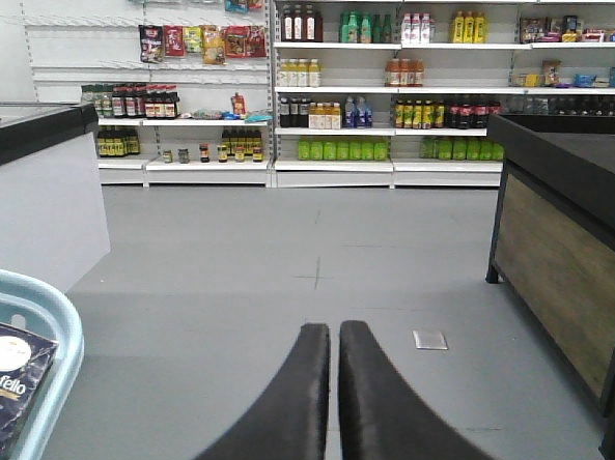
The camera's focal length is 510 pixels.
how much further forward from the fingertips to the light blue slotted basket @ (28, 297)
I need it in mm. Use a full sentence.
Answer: Only counting the approach direction, the light blue slotted basket @ (28, 297) is forward of the fingertip plane by 190mm.
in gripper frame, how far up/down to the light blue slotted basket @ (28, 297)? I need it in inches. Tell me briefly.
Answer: Move the gripper 3.4in down.
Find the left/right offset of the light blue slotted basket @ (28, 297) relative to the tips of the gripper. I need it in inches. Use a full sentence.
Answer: For the fingers to line up with the light blue slotted basket @ (28, 297), the hand should shift 7.4in to the left.
